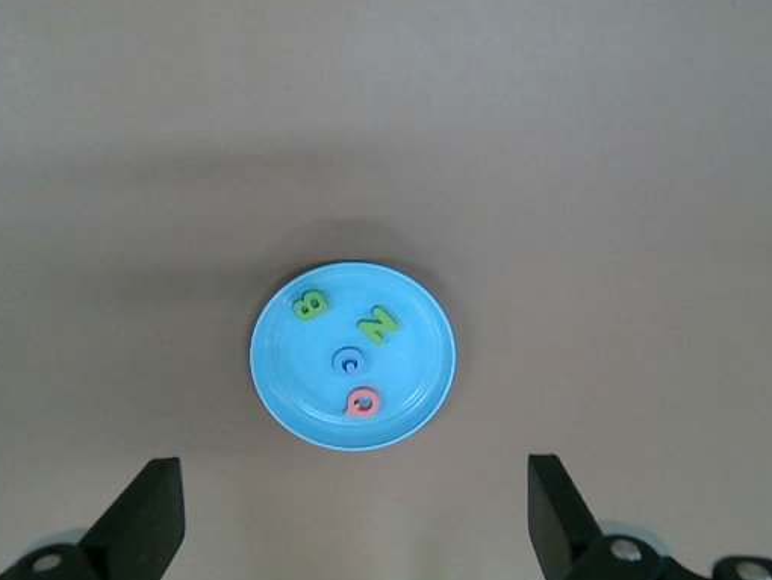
the round blue plastic plate at (x=351, y=353) lateral displacement from the gripper axis - Left by 27 millimeters
remaining TCP advance to the round blue plastic plate at (x=351, y=353) - 407 millimeters
